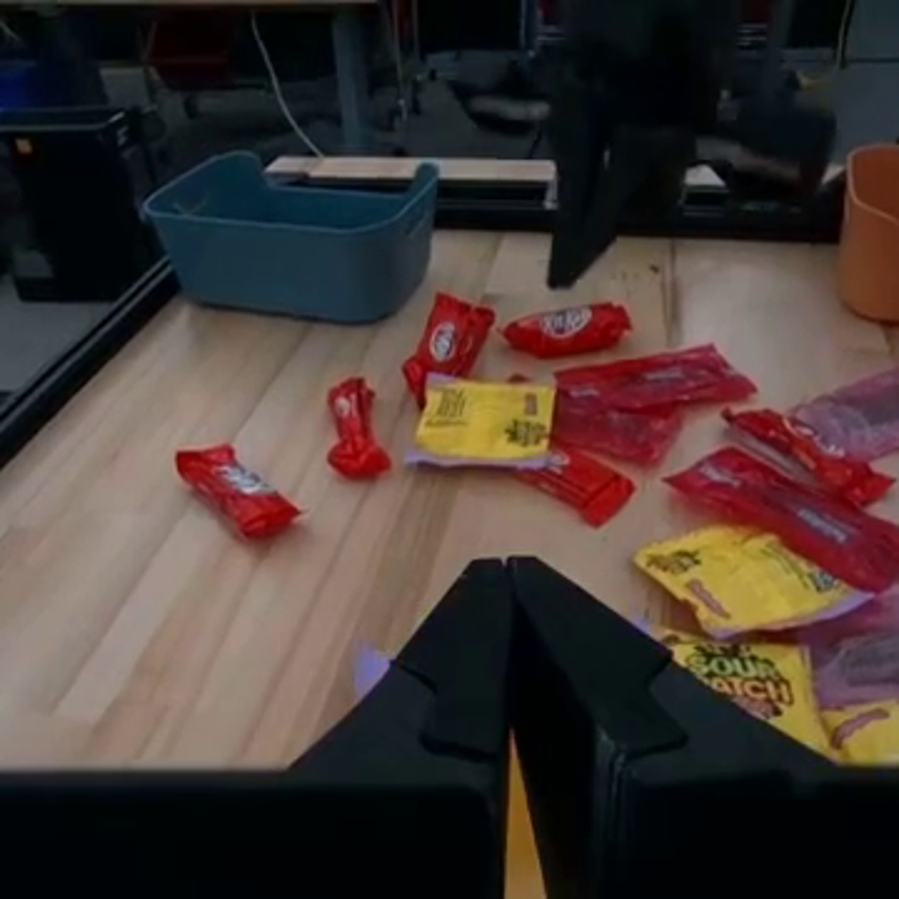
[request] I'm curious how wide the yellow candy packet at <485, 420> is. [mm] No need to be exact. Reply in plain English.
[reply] Around 74 mm across.
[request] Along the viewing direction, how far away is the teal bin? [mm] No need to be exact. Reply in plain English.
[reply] 557 mm, roughly.
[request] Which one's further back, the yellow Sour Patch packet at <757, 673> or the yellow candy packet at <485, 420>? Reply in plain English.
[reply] Looks like the yellow candy packet.
